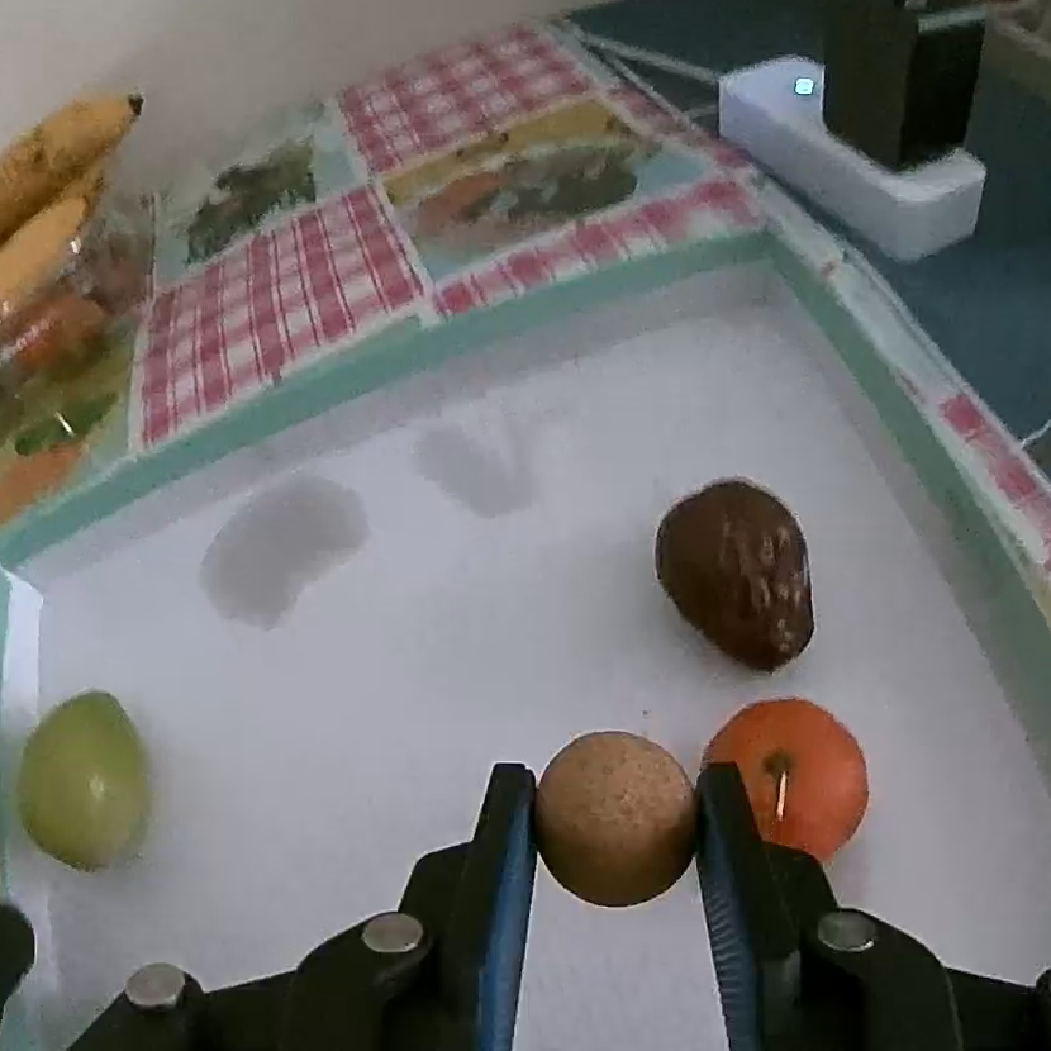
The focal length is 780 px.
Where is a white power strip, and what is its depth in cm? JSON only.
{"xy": [769, 109], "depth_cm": 26.6}
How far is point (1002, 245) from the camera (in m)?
0.253
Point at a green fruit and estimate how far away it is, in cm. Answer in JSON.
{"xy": [86, 794], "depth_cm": 16.9}
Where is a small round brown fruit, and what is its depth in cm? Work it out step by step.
Pixel: (613, 812)
Edges: (614, 732), (614, 906)
Size in the image = 906 − 732 = 174 px
True size ≈ 2.5 cm
Depth = focal length × true size / size in the image = 780 × 2.5 / 174 = 11.2 cm
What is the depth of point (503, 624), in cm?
20.7
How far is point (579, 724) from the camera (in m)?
0.192
